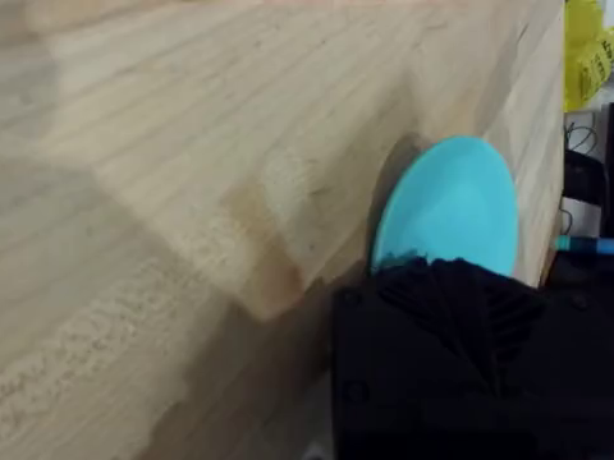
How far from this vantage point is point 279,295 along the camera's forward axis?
0.144 metres

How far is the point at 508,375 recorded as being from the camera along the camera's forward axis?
0.131 meters

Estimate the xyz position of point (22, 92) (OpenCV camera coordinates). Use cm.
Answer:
(-4.8, -2.3, 8.1)

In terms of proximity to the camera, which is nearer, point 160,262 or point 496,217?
point 160,262

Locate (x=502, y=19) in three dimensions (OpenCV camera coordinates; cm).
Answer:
(15.3, -16.5, 36.3)

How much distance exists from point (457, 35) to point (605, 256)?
221.7 cm

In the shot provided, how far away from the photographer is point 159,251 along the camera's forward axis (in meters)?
0.106

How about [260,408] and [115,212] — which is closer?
[115,212]

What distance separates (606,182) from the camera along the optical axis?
3.902 feet

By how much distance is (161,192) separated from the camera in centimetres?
10.5

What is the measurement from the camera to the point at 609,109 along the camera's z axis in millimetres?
1923

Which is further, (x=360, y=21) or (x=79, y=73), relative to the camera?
(x=360, y=21)

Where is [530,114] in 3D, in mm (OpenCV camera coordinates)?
(239, -124, 493)

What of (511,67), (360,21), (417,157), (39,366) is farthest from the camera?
(511,67)

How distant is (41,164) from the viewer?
84mm

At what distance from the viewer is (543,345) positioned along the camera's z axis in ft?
0.454

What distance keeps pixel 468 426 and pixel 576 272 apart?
227.5 centimetres

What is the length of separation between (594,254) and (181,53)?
2412 mm

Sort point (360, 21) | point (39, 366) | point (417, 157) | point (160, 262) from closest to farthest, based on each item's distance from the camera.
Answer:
point (39, 366)
point (160, 262)
point (360, 21)
point (417, 157)

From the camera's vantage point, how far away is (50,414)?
8.8 centimetres

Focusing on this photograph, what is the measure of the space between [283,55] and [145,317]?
8.4 centimetres

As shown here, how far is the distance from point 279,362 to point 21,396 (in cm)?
7.6
